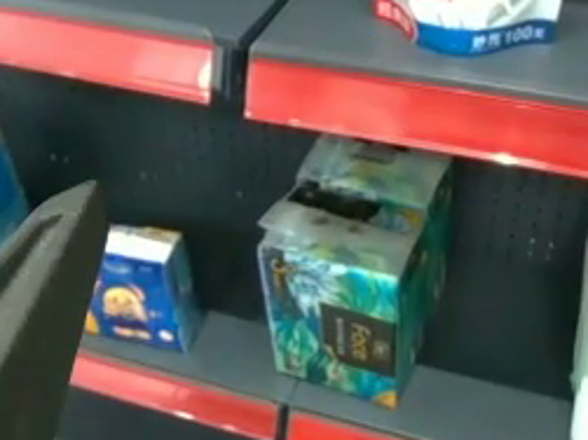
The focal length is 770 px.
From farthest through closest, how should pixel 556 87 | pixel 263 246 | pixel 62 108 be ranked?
pixel 62 108 > pixel 263 246 > pixel 556 87

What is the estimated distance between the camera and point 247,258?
885 millimetres

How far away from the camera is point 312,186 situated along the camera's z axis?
0.687 meters

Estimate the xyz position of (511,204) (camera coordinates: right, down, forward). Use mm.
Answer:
(234, -16, 810)

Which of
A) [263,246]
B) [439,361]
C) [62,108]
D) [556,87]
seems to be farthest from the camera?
[62,108]

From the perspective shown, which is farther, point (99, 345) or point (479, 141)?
point (99, 345)

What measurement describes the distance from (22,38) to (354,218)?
0.953ft

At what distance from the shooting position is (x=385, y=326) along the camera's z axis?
66.0cm

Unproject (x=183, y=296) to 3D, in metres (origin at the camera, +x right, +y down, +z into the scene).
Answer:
(-0.106, 0.076, 0.765)

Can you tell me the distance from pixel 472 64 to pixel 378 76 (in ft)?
0.197

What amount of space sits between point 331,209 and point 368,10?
188 mm

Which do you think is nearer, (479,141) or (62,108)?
(479,141)

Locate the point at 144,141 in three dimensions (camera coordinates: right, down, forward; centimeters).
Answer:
(-17.0, -8.9, 90.2)

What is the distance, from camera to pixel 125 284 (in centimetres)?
73.5

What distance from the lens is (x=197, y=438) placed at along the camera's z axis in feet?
3.549

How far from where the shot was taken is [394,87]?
0.470 m

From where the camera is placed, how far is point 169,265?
2.371 ft

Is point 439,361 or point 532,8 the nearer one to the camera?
point 532,8

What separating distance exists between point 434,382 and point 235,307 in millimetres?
226

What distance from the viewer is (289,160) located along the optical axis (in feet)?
2.786

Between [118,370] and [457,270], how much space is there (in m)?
0.374

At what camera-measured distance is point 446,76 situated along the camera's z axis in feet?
1.530

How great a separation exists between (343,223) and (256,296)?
23.0 cm
